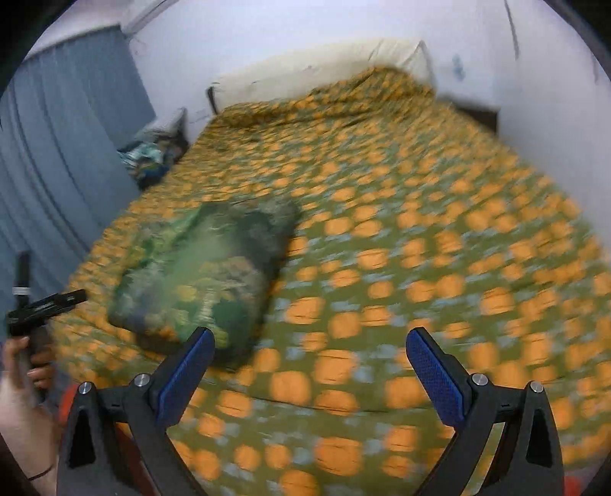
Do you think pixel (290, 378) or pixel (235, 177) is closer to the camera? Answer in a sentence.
Of pixel (290, 378) and pixel (235, 177), the lower depth value goes to pixel (290, 378).
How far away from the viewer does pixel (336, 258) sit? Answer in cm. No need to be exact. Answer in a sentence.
The z-distance from the camera to pixel (336, 258) is 39 cm.
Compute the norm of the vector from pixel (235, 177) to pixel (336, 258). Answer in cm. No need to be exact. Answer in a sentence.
A string stretched from pixel (235, 177) to pixel (336, 258) would measure 63 cm.
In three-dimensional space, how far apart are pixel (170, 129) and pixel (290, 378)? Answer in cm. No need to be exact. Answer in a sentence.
Measured point to point, pixel (170, 129) and pixel (290, 378) are 242 cm apart.
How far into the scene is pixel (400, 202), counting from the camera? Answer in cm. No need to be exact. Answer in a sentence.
The distance from the camera to pixel (400, 202) is 46 cm.
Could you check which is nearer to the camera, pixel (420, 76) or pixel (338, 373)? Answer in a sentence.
Between pixel (420, 76) and pixel (338, 373), the one closer to the camera is pixel (338, 373).
